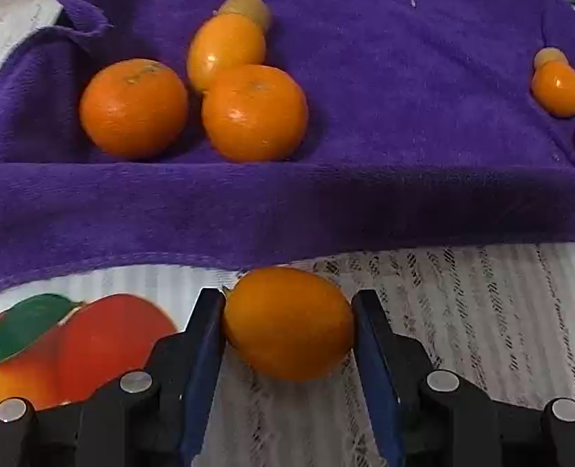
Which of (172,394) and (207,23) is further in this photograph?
(207,23)

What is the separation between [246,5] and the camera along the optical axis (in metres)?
0.180

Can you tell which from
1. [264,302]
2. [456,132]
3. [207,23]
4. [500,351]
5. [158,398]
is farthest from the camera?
[456,132]

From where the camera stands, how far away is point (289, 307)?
110 mm

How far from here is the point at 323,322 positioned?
4.32 inches

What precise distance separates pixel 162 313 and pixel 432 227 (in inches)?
3.77

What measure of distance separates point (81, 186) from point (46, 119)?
43 millimetres

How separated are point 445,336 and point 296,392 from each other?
56 millimetres

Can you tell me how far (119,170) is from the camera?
11.5 centimetres

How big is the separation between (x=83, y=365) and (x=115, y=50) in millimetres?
143

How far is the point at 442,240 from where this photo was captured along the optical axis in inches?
5.92

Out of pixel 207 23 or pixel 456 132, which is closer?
pixel 207 23

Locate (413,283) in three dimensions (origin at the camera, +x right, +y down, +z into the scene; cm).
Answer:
(4.6, 1.9, 14.9)

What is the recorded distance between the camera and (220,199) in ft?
0.400

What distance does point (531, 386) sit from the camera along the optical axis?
13.3 cm

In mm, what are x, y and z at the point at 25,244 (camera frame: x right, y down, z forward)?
(-87, 6, 122)

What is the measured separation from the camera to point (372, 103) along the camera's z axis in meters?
0.186
